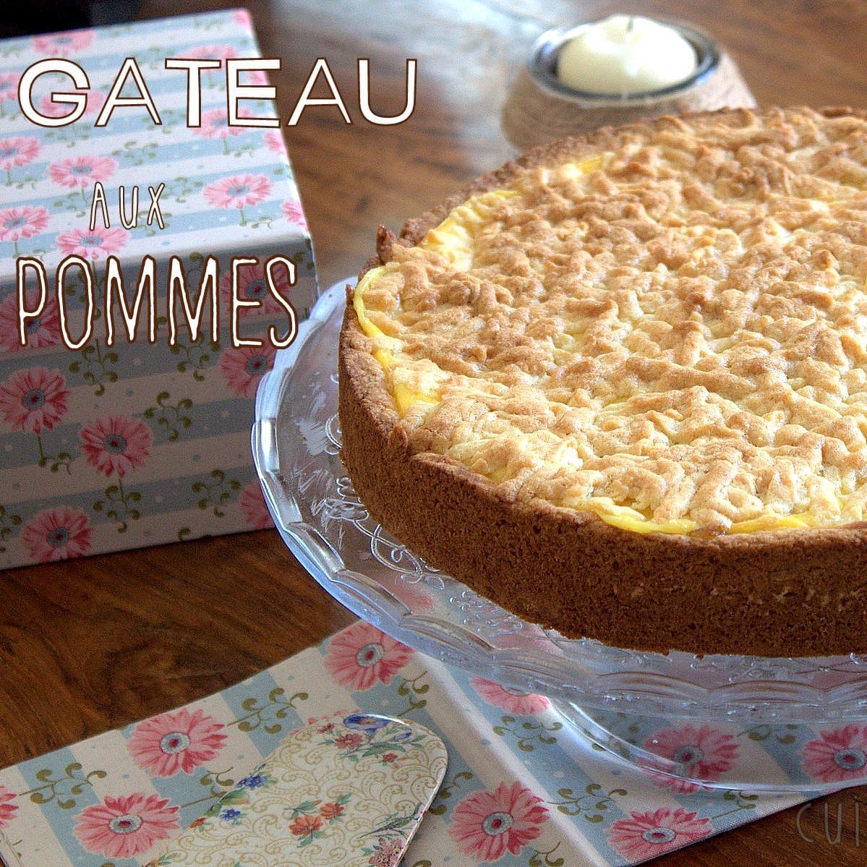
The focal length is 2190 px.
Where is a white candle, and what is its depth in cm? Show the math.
Position in the image: (625, 58)
Edge pixels: (556, 63), (695, 52)
Span in pixels = √((695 − 556)² + (63 − 52)²) = 139 px
True span ≈ 5.6 cm
Distance = focal length × true span / span in pixels = 2190 × 5.6 / 139 = 88.2 cm
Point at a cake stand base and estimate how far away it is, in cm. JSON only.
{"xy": [787, 745], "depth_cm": 62.9}
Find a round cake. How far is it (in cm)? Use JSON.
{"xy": [802, 382], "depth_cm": 61.3}
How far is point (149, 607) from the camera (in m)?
0.706
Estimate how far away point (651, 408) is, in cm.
60.3
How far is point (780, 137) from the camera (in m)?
0.726
